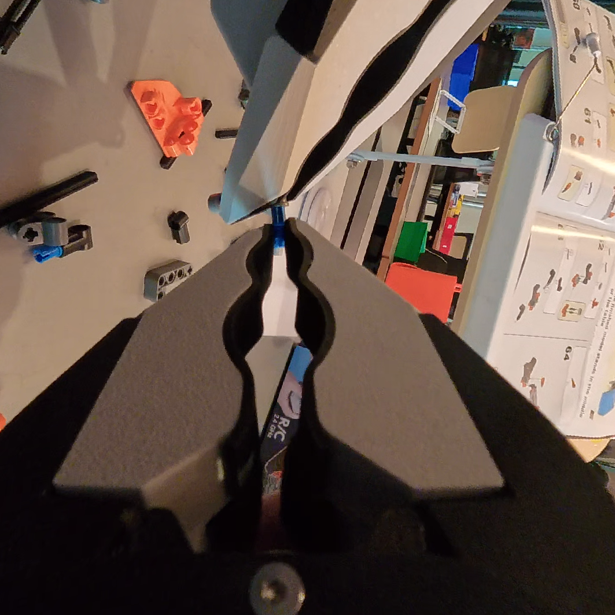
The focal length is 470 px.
Prompt: Work out how far the spot at pixel 218,502 is from the camera's viewpoint. Answer in cm.
Response: The depth is 7.4 cm.

Prompt: For this image, determine the depth of the spot at pixel 274,184. Answer in cm.
Response: About 13.6 cm from the camera.

Prompt: How far does the camera sit from the spot at pixel 376,172 (cm)?
Response: Approximately 67.2 cm.

Prompt: depth from camera for the spot at pixel 117,444
Answer in cm.
Response: Roughly 6.9 cm from the viewpoint.

